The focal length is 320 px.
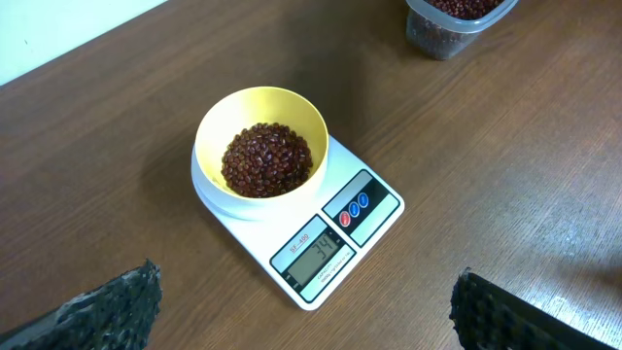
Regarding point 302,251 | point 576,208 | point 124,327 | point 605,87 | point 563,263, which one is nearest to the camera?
point 124,327

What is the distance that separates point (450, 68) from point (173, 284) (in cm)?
44.3

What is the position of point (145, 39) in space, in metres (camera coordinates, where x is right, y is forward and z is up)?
(-0.242, 0.456, 0.198)

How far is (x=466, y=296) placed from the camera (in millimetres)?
92

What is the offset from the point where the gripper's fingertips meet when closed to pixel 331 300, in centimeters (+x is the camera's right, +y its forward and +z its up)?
(2.1, 21.0, -8.8)

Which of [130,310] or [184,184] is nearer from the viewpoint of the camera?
[130,310]

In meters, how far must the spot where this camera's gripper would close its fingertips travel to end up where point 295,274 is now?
0.211

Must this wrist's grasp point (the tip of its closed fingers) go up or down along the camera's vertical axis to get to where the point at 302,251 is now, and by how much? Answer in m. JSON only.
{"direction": "down", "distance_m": 0.040}

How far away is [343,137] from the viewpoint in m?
0.389

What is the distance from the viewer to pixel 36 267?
1.020 ft

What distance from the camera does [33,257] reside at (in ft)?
1.034

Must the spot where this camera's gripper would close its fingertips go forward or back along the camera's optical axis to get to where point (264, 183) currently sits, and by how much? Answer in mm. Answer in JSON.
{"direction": "forward", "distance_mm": 215}

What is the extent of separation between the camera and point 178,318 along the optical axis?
0.294 meters

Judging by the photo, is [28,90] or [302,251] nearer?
[302,251]

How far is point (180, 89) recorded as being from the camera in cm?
41.6

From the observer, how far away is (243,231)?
309mm

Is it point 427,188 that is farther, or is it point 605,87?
point 605,87

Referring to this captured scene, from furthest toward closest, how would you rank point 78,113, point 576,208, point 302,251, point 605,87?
point 605,87 → point 78,113 → point 576,208 → point 302,251

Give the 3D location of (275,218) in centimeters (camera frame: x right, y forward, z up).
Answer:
(-3.5, 31.2, -4.2)

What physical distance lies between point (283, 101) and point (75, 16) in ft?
1.118

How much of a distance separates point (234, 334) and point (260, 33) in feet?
1.310

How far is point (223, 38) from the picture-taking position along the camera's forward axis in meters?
0.461

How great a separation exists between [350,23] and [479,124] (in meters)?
0.242

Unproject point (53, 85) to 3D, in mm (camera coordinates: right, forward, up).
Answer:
(-342, 415, 120)

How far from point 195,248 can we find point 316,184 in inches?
5.57

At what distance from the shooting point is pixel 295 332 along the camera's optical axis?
0.957ft

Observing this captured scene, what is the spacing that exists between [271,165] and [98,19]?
0.364m
